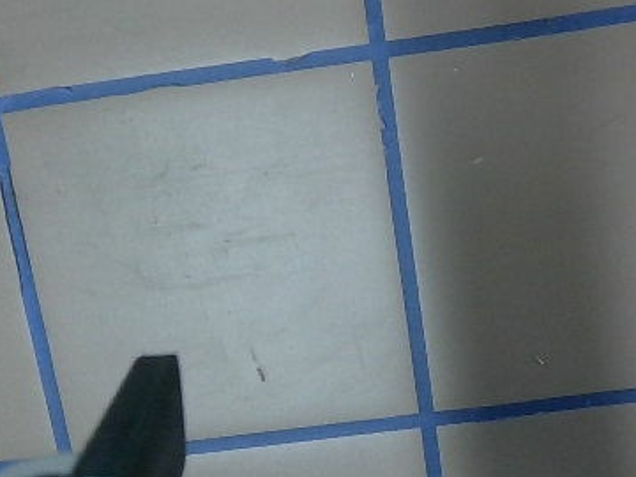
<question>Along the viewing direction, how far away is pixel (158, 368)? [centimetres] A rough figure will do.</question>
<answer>14 centimetres.</answer>
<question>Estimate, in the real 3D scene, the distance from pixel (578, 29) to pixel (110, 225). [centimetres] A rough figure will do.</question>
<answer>31 centimetres.</answer>
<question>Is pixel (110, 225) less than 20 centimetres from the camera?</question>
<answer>No.</answer>
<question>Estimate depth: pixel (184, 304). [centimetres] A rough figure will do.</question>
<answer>54 centimetres.</answer>
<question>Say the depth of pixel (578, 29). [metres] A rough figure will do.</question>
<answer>0.47 metres.</answer>
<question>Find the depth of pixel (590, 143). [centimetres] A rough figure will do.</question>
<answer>49 centimetres.</answer>
